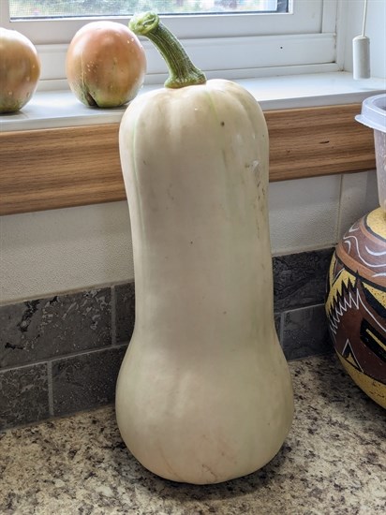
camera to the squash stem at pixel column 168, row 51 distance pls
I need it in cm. I'd say 95.5 cm.
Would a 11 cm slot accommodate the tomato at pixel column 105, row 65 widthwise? Yes.
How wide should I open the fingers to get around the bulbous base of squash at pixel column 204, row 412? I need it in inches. That'd be about 5.9 in.
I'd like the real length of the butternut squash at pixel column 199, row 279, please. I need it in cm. That's around 39.2 cm.
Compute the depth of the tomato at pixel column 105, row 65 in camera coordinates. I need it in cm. I'd estimate 99.8 cm.
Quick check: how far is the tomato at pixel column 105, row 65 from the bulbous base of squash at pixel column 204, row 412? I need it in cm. The distance is about 31.1 cm.
